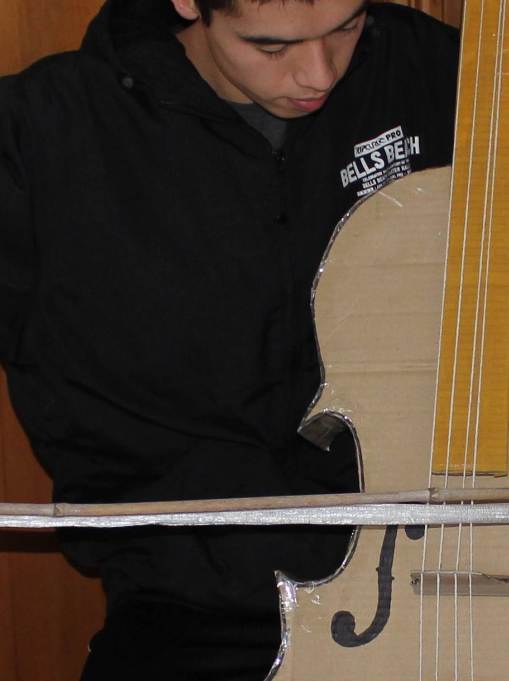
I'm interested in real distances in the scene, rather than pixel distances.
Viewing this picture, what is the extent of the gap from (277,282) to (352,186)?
14cm

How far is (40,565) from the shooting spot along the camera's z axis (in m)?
1.79

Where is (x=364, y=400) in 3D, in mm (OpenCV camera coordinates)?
(93, 51, 1172)

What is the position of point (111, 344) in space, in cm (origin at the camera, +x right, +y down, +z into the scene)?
(-15, 0, 144)

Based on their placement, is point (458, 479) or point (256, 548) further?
point (256, 548)

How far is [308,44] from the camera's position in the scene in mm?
1285

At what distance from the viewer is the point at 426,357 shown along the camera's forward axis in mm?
1164

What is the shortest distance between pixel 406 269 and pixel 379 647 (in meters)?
0.33

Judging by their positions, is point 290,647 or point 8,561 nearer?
point 290,647

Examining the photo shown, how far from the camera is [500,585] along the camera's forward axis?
1.05 metres

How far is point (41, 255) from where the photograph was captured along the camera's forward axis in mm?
1442

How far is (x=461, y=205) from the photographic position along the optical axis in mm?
1167

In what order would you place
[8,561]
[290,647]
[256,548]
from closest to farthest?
[290,647] → [256,548] → [8,561]

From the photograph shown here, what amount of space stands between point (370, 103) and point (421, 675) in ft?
2.19

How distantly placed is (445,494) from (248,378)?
0.43 meters

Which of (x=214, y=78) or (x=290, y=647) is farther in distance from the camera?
(x=214, y=78)

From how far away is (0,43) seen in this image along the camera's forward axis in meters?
1.64

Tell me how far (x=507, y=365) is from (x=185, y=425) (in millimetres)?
428

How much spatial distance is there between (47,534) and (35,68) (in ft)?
1.98

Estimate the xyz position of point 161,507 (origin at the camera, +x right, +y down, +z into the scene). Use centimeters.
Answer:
(-7, 13, 104)

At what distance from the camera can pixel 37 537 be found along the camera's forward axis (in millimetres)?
1766

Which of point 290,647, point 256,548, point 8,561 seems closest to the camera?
point 290,647

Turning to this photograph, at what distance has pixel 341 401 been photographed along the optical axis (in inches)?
46.3
